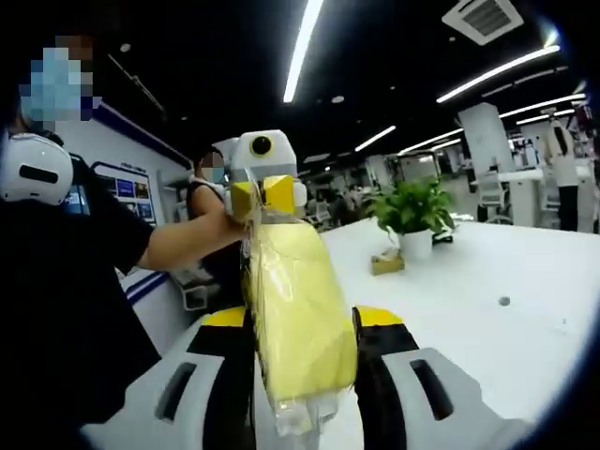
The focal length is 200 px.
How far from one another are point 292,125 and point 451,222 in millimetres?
3639

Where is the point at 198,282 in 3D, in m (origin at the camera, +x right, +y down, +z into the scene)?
(-1.020, 0.601, 1.707)

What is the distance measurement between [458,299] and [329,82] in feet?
10.177

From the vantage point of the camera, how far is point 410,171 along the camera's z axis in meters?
4.371

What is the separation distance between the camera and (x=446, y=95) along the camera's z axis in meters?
2.455

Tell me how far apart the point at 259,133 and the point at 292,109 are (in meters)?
3.396

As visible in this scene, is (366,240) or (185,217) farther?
(185,217)

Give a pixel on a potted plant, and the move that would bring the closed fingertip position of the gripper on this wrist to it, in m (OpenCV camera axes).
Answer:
(413, 211), offset (0.379, -0.092, 0.484)

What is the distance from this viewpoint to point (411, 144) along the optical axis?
4336 mm

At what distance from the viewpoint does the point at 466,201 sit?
340.9 centimetres

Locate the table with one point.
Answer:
(487, 282)

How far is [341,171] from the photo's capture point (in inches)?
210.36

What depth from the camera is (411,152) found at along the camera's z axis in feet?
14.165

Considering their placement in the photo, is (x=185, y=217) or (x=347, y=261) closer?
(x=347, y=261)

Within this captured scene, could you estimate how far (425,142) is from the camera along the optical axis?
4061 millimetres

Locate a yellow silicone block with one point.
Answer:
(291, 273)

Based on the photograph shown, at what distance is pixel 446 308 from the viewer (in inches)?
14.18

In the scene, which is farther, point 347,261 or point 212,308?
point 212,308

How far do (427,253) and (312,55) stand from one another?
2.492 m

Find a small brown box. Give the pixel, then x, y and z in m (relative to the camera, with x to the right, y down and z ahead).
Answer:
[387, 263], at (0.317, 0.155, 0.672)

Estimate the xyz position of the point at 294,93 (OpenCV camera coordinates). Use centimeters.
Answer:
(-9.4, -179.6, 235.2)
